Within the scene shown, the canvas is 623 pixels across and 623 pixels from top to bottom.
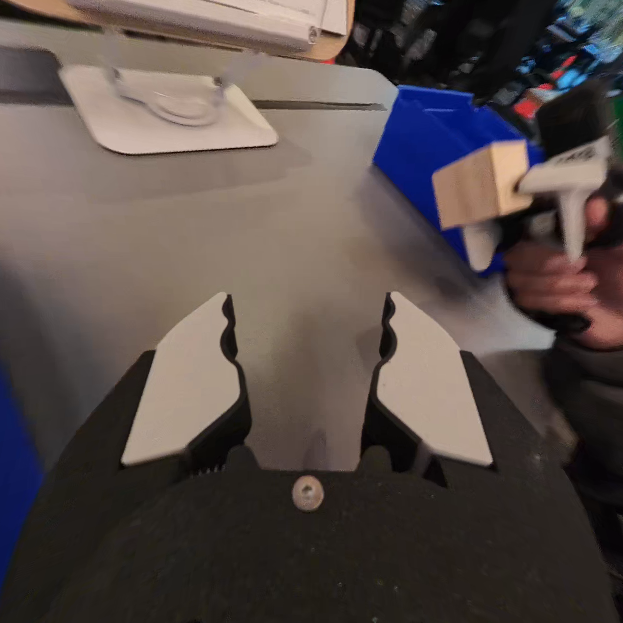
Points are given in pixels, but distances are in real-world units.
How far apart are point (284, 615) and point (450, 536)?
1.12 inches

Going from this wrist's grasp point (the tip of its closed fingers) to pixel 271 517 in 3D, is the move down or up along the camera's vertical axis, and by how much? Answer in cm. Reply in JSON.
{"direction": "down", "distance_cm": 4.6}

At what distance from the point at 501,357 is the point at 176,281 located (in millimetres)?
365

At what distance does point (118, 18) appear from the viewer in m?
0.195

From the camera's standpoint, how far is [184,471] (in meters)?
0.060

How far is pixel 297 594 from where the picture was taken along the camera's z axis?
0.038 m

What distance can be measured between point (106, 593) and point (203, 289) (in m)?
0.220

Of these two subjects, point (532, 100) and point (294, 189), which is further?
point (532, 100)

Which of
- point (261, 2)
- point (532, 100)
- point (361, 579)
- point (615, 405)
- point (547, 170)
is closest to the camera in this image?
point (361, 579)

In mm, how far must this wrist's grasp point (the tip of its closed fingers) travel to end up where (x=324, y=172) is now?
318

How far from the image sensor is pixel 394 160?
0.410 m

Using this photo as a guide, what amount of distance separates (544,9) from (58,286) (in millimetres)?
2696

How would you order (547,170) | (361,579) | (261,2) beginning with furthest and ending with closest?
(261,2), (547,170), (361,579)

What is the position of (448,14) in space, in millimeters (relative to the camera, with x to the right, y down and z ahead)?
(1292, -2800, 2464)

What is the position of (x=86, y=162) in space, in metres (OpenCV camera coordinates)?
(-0.229, -0.153, 0.267)

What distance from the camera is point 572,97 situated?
0.215m

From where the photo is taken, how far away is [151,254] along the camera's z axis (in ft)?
0.787

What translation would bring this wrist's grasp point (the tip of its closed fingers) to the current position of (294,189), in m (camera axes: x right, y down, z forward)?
(-0.022, -0.152, 0.205)

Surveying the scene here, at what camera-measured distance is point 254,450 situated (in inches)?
7.45

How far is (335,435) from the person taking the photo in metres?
0.211

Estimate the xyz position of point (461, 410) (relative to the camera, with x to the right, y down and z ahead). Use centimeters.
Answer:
(3.9, 2.6, 6.8)

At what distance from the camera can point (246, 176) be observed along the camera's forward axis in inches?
13.06

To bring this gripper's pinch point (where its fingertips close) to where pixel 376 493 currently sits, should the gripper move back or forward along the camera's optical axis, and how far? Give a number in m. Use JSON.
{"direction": "back", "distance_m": 0.094}

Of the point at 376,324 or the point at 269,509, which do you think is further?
the point at 376,324

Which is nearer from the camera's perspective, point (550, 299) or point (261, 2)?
point (550, 299)

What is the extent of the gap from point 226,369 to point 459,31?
400.4cm

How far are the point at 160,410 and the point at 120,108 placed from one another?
1.348 feet
